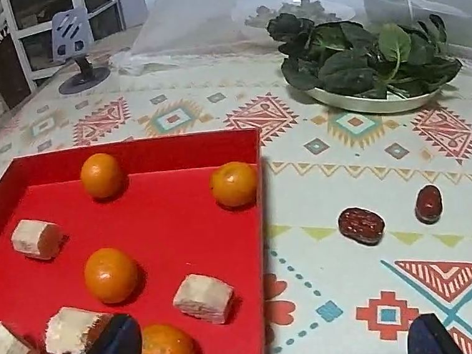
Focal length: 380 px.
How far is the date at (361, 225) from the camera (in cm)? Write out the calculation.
Physical size: about 3.1 cm
Opposite edges: (338, 218), (383, 233)
Apparent size = sqrt((383 - 338)^2 + (233 - 218)^2) = 47 px
Distance = focal length * physical size / apparent size = 380 * 3.1 / 47 = 25.1 cm
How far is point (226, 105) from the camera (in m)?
0.399
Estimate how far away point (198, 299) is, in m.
0.193
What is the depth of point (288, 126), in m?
0.361
